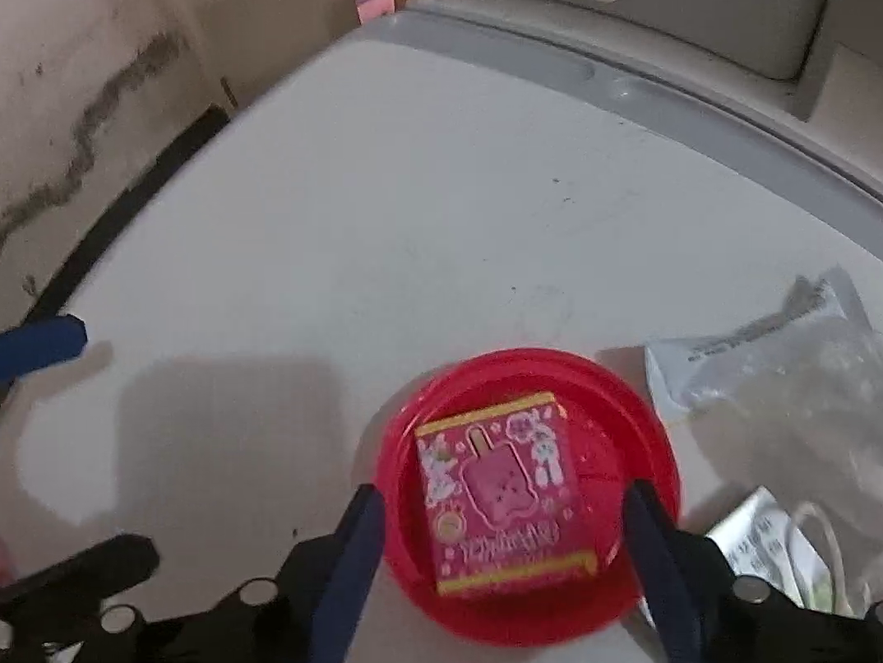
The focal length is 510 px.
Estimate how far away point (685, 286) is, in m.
0.182
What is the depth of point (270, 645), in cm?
6.7
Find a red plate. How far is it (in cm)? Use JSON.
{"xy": [617, 438], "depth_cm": 14.8}
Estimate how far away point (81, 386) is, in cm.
18.6
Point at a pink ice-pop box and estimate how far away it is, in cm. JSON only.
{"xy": [503, 508], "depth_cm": 13.2}
